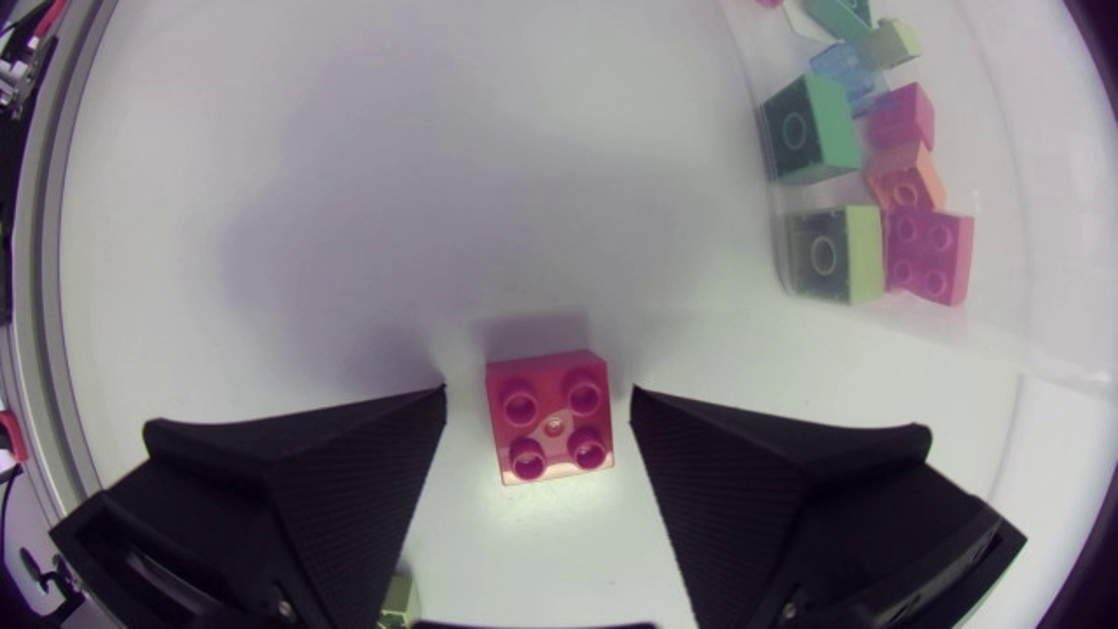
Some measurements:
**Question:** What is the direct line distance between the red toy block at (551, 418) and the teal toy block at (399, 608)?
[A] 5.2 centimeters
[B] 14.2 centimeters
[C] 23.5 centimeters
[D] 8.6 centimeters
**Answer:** [D]

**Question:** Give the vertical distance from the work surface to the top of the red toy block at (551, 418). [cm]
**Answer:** 2.3 centimeters

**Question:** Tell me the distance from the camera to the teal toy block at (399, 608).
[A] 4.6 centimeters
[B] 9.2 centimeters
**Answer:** [B]

